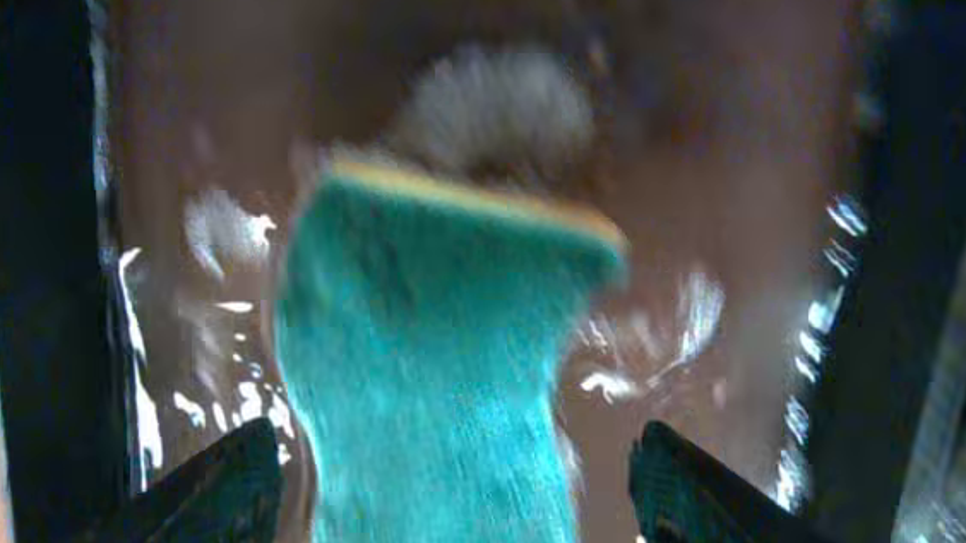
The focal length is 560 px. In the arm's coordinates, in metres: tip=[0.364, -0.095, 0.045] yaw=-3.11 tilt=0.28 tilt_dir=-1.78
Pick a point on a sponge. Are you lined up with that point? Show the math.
Sponge: pixel (442, 278)
Spot straight below the gripper: (440, 357)
Offset right in the image ≈ 0.000 m
Offset up in the image ≈ 0.020 m
Image right, in the arm's axes = (cos(yaw), sin(yaw)) = (cos(-3.11), sin(-3.11)) = (-1.000, -0.032)
Image up, in the arm's axes = (-sin(yaw), cos(yaw)) = (0.032, -1.000)
Move = offset right · image right + offset up · image up = 0.000 · (-1.000, -0.032) + 0.020 · (0.032, -1.000) = (0.001, -0.020) m
Goal = tip + move = (0.364, -0.095) + (0.001, -0.020) = (0.365, -0.115) m
Distance to move = √(0.001² + (-0.020)²) = 0.02002 m
Lined up (within 0.02 m)? 0.02002 ≥ 0.02, so no
